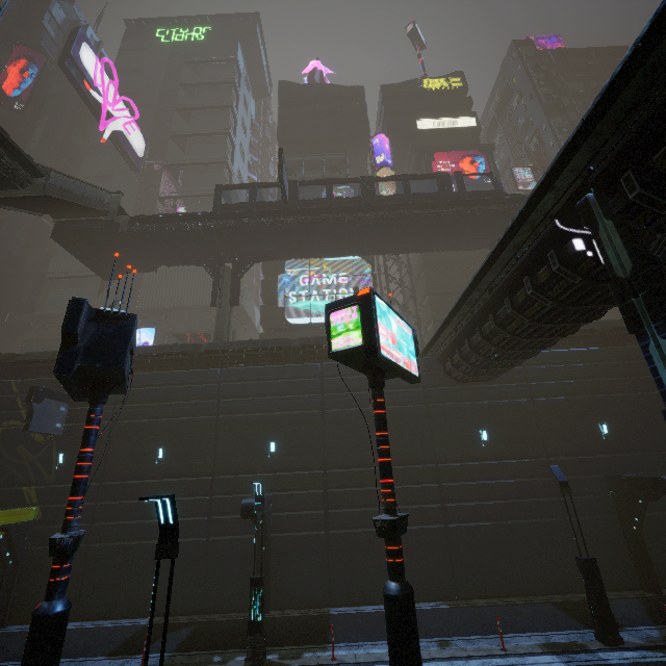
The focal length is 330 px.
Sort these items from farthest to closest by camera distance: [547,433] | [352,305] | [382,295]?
[382,295]
[547,433]
[352,305]

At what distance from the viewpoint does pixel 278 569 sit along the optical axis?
1627 cm

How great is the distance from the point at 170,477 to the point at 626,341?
93.0 ft

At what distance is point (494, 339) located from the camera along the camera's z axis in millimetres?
13414

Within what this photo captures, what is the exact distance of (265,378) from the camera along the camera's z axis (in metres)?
19.7

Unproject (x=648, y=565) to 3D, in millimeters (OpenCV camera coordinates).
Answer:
(14516, 10689, 15305)

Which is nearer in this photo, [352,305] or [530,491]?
[352,305]

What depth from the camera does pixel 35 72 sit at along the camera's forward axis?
5503 centimetres

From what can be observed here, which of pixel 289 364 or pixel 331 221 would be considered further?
pixel 331 221

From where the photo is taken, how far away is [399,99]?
1809 inches

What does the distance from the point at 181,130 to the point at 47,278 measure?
28.3m

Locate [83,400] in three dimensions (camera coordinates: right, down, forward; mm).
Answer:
(-6140, 1653, 8203)

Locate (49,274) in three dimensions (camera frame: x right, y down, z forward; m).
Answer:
(-34.81, -7.22, 40.88)

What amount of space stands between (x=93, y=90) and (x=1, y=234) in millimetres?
22315

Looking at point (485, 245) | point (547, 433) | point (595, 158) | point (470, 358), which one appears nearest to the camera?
point (595, 158)

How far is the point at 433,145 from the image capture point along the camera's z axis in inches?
1700

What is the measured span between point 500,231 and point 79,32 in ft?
160

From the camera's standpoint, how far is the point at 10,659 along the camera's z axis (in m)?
12.5

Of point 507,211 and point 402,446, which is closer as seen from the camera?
point 402,446

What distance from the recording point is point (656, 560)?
52.9 ft

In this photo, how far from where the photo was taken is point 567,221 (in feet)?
31.0

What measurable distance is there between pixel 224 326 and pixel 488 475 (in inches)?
760

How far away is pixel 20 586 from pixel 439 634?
19.6 meters
